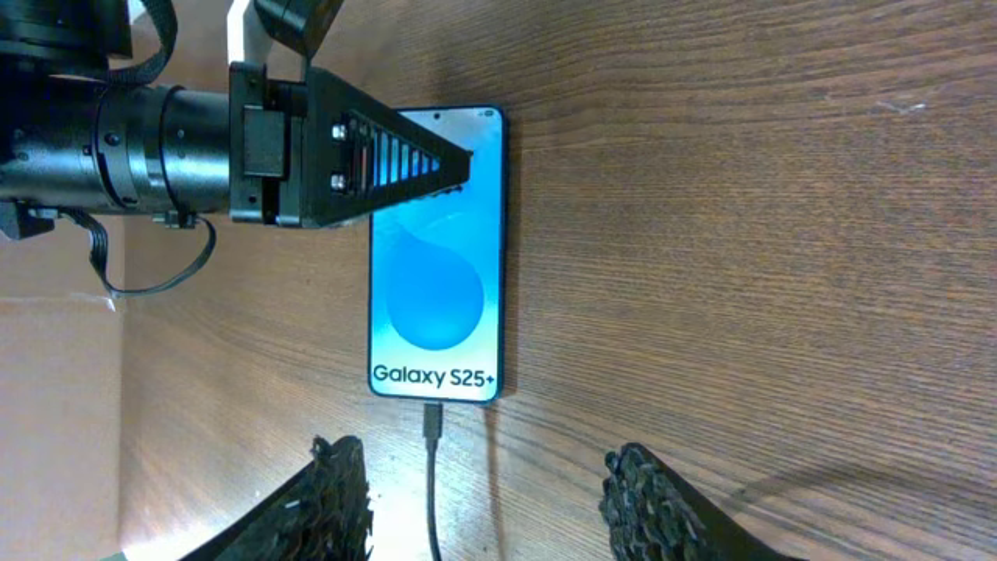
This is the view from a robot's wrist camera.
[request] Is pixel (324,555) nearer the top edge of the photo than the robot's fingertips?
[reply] No.
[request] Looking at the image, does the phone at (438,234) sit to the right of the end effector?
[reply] No.
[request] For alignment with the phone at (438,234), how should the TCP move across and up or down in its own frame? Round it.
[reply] Left: 0.03 meters and down: 0.02 meters.
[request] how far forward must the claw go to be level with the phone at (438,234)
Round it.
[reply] About 0.19 meters.
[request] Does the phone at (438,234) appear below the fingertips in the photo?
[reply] No.
